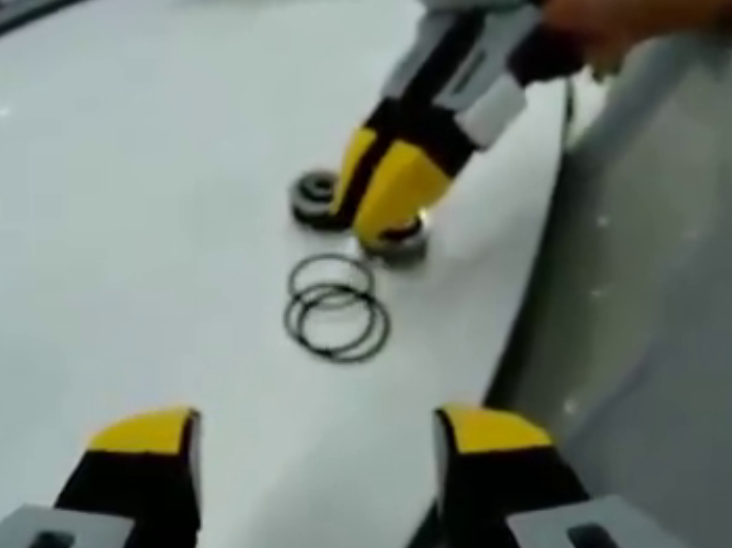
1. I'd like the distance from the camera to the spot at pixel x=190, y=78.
The depth is 42.8 cm.
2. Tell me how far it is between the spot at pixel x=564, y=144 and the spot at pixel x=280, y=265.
~27.2 cm
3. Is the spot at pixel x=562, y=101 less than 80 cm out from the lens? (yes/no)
yes
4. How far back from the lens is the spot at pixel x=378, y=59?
Approximately 46.7 cm.
